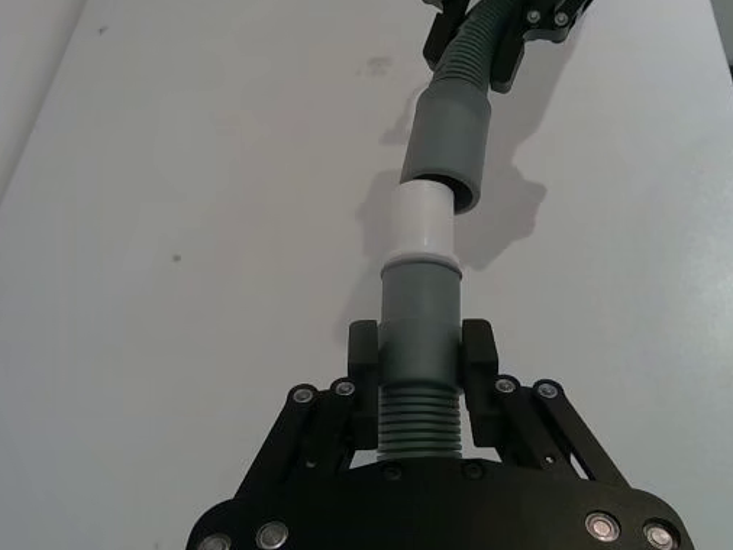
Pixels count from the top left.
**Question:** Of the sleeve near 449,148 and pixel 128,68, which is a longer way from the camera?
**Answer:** The farther one is pixel 128,68.

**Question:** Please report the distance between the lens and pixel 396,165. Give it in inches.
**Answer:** Somewhere near 13.1 inches.

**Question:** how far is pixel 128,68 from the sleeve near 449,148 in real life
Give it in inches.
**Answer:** Looks like 13.9 inches.

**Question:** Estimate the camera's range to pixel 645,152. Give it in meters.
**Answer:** About 0.301 meters from the camera.

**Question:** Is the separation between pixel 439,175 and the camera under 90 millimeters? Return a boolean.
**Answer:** False

